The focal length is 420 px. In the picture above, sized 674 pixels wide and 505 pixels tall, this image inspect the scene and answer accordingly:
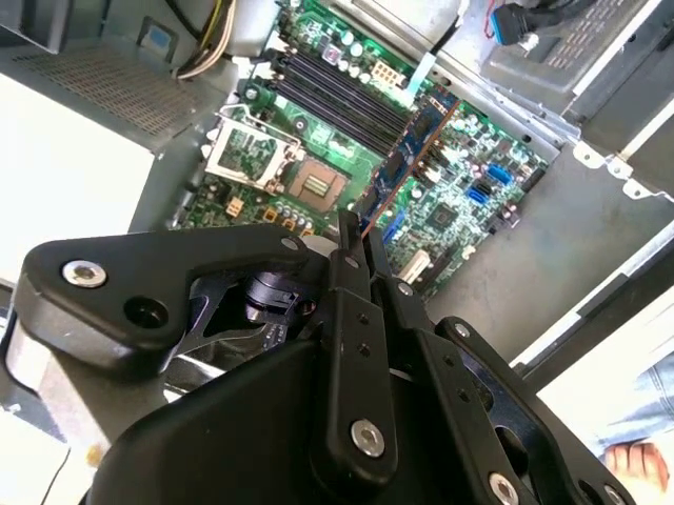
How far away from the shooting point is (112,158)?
20.0 cm

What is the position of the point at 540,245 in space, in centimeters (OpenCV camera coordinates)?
(15.8, -0.5, 31.9)

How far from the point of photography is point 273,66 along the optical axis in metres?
0.303

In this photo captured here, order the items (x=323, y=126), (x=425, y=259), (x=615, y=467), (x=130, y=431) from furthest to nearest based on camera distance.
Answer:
(x=615, y=467) → (x=425, y=259) → (x=323, y=126) → (x=130, y=431)

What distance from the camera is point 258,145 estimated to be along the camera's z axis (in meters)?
0.340

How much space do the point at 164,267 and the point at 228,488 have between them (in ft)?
0.140

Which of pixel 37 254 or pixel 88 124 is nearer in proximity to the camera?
pixel 37 254

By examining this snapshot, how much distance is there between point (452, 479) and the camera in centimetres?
6.5

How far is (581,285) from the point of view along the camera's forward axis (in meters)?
0.267

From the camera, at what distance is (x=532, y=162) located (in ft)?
1.130

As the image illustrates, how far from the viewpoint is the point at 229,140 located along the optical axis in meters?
0.336

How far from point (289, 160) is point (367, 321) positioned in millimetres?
269

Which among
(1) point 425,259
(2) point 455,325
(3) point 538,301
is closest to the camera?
(2) point 455,325

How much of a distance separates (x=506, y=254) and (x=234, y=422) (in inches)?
13.06

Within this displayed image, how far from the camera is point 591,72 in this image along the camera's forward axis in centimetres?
18.8

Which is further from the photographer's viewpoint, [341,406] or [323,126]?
[323,126]

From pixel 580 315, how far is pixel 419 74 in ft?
0.623

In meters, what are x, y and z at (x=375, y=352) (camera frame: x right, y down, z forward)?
(0.008, 0.020, 0.083)

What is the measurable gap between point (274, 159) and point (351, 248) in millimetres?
228

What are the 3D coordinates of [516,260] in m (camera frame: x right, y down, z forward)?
(0.146, 0.007, 0.336)

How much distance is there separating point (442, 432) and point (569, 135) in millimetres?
189

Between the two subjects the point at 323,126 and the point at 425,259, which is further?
the point at 425,259

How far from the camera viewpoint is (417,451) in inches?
2.84
